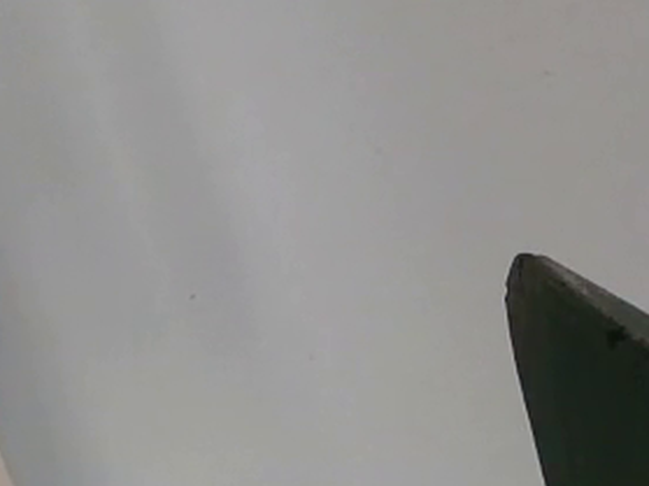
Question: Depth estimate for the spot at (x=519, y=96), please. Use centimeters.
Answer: Its depth is about 41.1 cm.

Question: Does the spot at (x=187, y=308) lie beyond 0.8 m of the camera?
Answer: no

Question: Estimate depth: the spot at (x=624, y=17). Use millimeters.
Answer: 422 mm, roughly.

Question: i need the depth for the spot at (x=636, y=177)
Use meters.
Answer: Maybe 0.420 m.

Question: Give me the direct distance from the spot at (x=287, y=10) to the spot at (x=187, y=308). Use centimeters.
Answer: Straight line: 13.6 cm.

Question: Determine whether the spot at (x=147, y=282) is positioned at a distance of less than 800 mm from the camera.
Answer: yes

